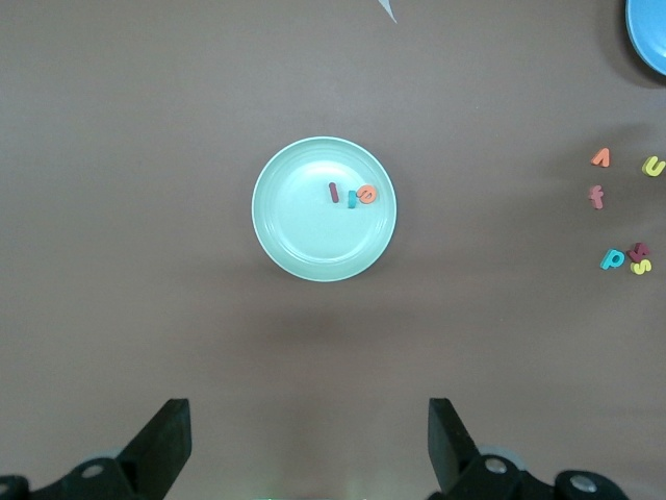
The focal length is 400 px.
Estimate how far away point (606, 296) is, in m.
0.60
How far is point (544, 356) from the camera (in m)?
0.62
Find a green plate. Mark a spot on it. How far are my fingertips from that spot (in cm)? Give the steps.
Where the fingertips would meet: pixel (310, 407), depth ≈ 16.4 cm
Green plate: pixel (323, 240), depth ≈ 57.6 cm
Forward = object depth - fingertip depth = 57.6 - 16.4 = 41.2 cm
Right of the fingertips ≈ -0.8 cm
Down from the fingertips ≈ -8.3 cm
Distance = √(forward² + right² + down²) = √(41.2² + (-0.8)² + (-8.3)²) = 42.0 cm
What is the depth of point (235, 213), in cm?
57.4
